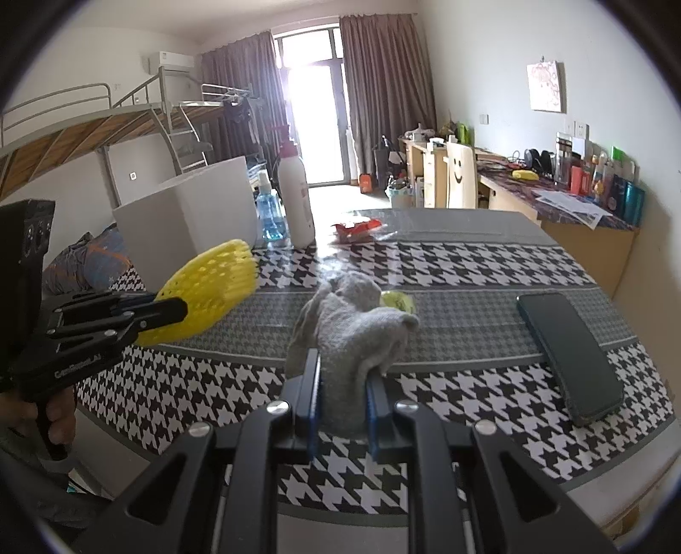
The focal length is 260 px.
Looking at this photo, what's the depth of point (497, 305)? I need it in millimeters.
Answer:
253 mm
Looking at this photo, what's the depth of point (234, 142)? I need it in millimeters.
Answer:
3276 mm
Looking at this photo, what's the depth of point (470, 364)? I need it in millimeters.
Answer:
200 mm
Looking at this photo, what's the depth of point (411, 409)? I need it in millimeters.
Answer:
77 mm
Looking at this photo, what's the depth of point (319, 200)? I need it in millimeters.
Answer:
3165 mm
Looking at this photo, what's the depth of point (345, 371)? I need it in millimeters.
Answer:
103 mm
